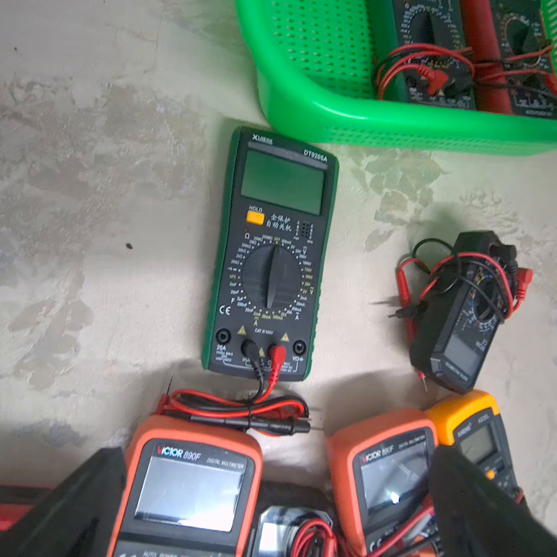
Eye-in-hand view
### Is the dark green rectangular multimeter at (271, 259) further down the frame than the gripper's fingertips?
no

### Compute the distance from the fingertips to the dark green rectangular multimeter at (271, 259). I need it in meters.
~0.149 m

